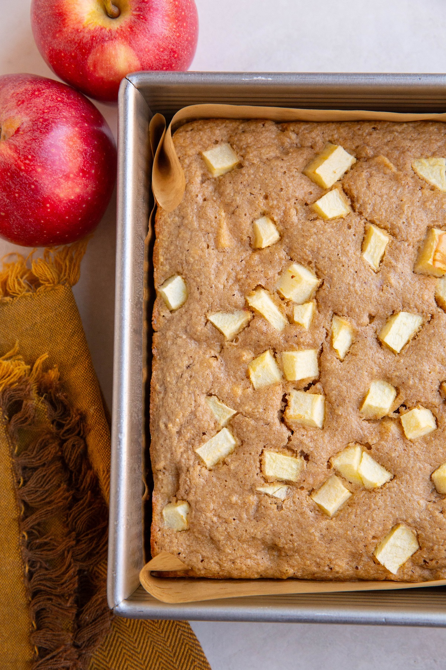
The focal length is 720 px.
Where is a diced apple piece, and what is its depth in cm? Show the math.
Position in the image: (396, 548)
Endpoints: (384, 566), (410, 529)
Span in the image = sqrt((410 - 384)^2 + (566 - 529)^2) = 45 px
Actual span ≈ 1.9 cm
Distance from the camera = focal length * actual span / span in the image = 720 * 1.9 / 45 = 30.4 cm
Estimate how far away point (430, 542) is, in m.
0.300
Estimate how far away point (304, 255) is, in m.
0.306
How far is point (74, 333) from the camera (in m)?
0.351
